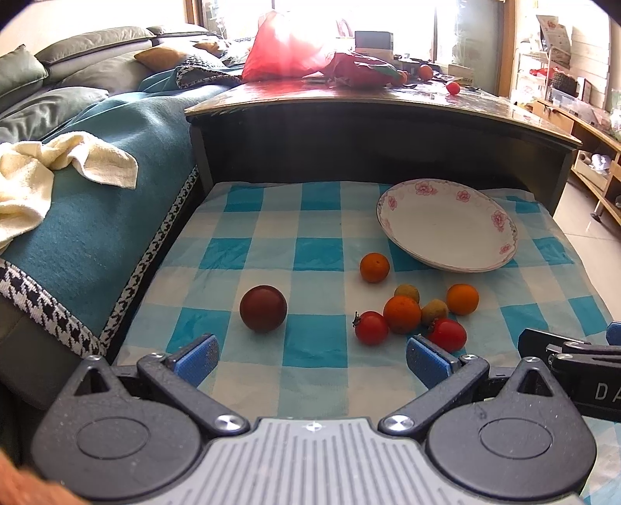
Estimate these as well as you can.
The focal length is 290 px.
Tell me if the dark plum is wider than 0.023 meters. Yes.
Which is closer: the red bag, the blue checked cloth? The blue checked cloth.
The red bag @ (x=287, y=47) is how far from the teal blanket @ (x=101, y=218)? 0.590 meters.
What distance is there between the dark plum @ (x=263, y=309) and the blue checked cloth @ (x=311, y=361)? 0.061 meters.
